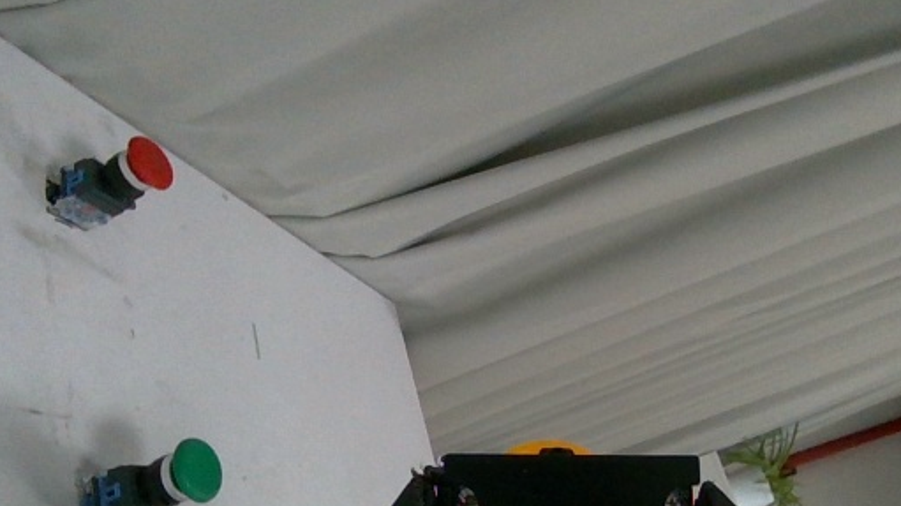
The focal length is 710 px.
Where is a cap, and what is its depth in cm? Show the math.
Position in the image: (198, 475)
Edge pixels: (196, 439), (196, 501)
Span in the image = 501 - 439 = 62 px
Real span ≈ 3.5 cm
Depth = focal length * real span / span in the image = 710 * 3.5 / 62 = 40.1 cm
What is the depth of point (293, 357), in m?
0.708
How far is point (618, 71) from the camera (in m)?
0.639
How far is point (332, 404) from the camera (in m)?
0.755
